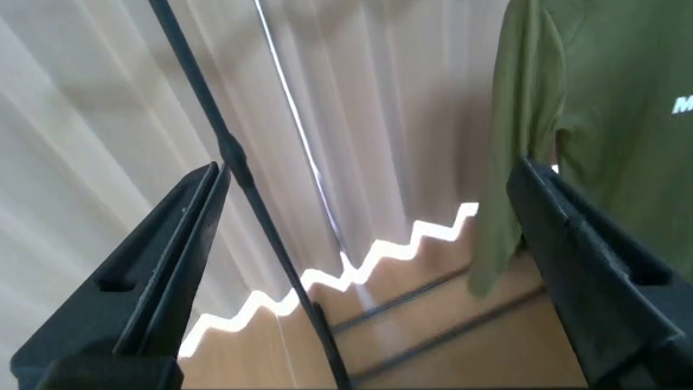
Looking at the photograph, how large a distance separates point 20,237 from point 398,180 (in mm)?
952

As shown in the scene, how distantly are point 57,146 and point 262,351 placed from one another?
0.82 metres

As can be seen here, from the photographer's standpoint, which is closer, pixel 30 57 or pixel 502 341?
pixel 30 57

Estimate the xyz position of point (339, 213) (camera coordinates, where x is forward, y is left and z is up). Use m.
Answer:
(1.136, 0.024, -0.054)

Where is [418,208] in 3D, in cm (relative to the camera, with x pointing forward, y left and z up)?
(127.3, -23.2, -4.1)

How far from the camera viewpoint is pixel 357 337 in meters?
1.21

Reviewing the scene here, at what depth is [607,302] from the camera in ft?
0.34

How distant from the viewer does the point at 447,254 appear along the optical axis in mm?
1336

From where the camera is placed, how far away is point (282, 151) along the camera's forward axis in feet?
3.12

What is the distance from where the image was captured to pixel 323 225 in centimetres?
115.8

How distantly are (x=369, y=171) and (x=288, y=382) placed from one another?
0.67 meters

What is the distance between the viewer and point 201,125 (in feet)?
2.65

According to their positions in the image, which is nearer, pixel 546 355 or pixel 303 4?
pixel 303 4

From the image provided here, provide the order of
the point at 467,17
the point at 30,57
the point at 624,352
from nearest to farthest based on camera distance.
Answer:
the point at 624,352 < the point at 30,57 < the point at 467,17

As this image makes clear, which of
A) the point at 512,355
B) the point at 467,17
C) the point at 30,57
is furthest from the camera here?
the point at 512,355

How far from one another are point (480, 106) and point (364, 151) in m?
0.34

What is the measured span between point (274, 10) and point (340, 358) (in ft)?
3.10

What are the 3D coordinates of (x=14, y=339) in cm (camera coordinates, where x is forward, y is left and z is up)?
(105.3, 92.4, -40.3)

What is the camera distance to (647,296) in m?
0.10

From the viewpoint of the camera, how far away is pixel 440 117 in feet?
3.44

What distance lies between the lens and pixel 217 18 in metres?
0.71

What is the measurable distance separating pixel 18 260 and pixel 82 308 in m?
1.08

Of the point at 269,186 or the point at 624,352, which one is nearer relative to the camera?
the point at 624,352
